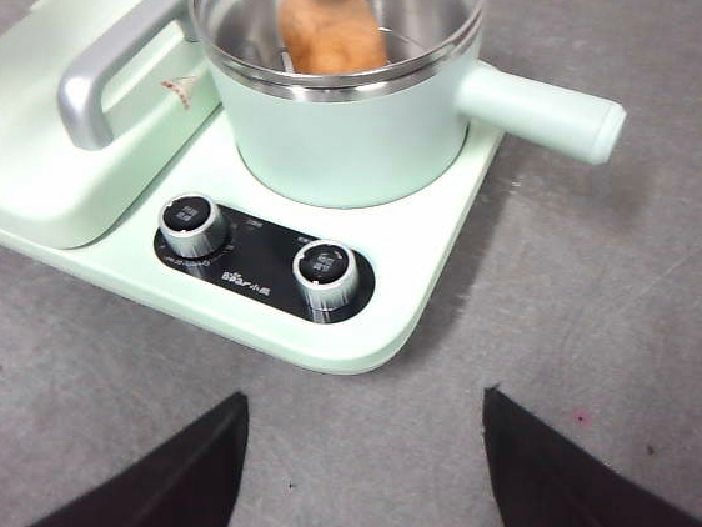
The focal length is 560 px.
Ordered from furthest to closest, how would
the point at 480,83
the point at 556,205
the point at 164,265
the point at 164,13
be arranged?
the point at 556,205 → the point at 164,13 → the point at 164,265 → the point at 480,83

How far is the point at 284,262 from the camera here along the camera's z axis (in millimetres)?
317

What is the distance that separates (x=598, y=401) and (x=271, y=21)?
0.30m

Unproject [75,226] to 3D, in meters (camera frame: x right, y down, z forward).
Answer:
(-0.154, -0.021, 0.321)

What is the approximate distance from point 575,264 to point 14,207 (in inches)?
13.36

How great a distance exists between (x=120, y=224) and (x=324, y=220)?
0.12 m

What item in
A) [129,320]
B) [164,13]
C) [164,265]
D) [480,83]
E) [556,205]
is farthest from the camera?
[556,205]

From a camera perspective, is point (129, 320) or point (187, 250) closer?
point (187, 250)

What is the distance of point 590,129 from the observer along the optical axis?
27.5 cm

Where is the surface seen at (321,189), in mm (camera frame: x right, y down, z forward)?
(-17, -43, 328)

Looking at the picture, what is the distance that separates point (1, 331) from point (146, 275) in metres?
0.13

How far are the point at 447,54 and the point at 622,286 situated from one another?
189 mm

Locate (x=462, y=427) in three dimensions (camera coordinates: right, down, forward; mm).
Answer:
(63, 92, 313)

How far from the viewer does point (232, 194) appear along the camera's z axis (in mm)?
353

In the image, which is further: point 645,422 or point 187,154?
point 187,154

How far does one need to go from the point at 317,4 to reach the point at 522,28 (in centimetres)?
28.6

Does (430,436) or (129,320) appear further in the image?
(129,320)

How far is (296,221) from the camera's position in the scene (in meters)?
0.34

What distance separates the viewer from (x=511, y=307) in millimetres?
354

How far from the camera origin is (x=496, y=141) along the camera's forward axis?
36.8 centimetres

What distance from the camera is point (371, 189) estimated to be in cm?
32.6

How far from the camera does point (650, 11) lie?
1.710 feet

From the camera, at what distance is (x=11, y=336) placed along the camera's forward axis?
36.9 centimetres
